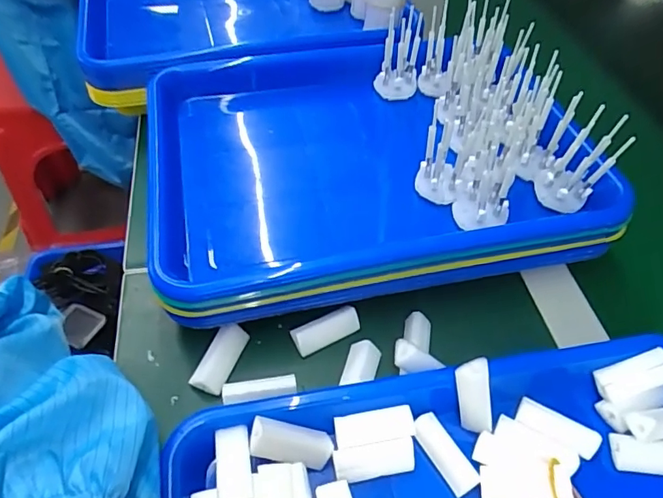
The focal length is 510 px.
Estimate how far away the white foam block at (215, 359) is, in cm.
33.0
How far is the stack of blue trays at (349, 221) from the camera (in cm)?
41.4
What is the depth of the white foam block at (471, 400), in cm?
29.3
